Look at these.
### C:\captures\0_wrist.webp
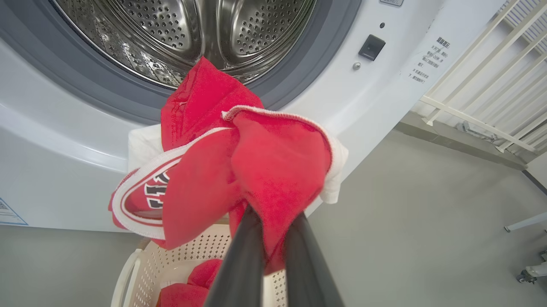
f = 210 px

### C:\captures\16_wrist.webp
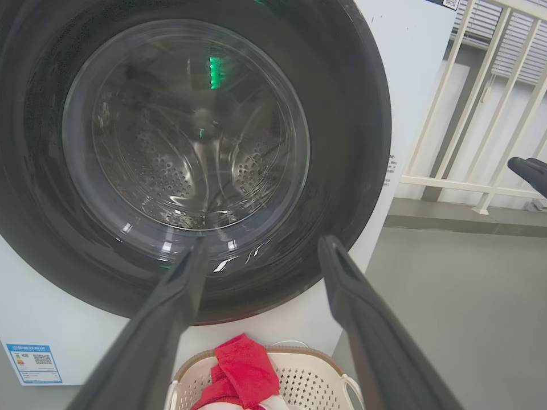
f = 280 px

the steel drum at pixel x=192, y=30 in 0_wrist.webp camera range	49.4 cm.
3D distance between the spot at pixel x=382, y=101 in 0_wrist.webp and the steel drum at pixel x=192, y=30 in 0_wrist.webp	47.8 cm.
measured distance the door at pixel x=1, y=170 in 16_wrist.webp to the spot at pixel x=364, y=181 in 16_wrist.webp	43.3 cm.
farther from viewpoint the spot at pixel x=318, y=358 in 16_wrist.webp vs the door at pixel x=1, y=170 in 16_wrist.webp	The spot at pixel x=318, y=358 in 16_wrist.webp.
